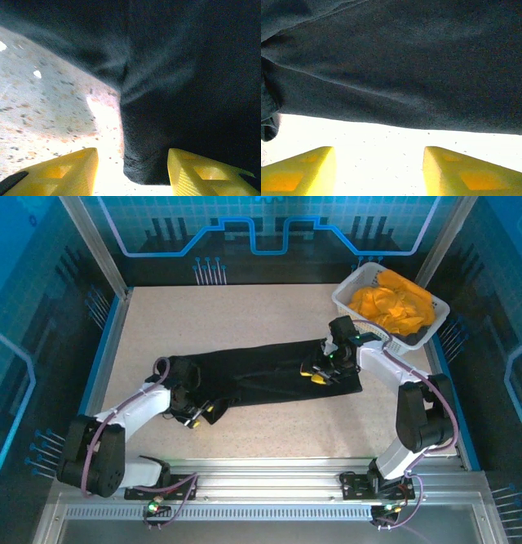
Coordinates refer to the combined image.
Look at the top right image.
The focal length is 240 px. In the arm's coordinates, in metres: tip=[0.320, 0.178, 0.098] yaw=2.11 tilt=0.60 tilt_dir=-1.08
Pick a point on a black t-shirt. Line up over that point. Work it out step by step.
Black t-shirt: at (393, 11)
Spot straight below the gripper: (450, 77)
Offset right in the picture ≈ -0.044 m
Offset up in the picture ≈ 0.038 m
Picture right, in the arm's axes = (cos(yaw), sin(yaw)) = (cos(2.11), sin(2.11)) = (-0.513, 0.858)
Picture up, in the arm's axes = (-sin(yaw), cos(yaw)) = (-0.858, -0.513)
Move = offset right * picture right + offset up * picture up = -0.044 * (-0.513, 0.858) + 0.038 * (-0.858, -0.513) = (-0.010, -0.057) m
New position = tip + move = (0.320, 0.178) + (-0.010, -0.057) = (0.310, 0.121) m
Length of the move = sqrt((-0.010)^2 + (-0.057)^2) = 0.058 m
Lined up to begin with (within 0.02 m)? 0.058 >= 0.02, so no
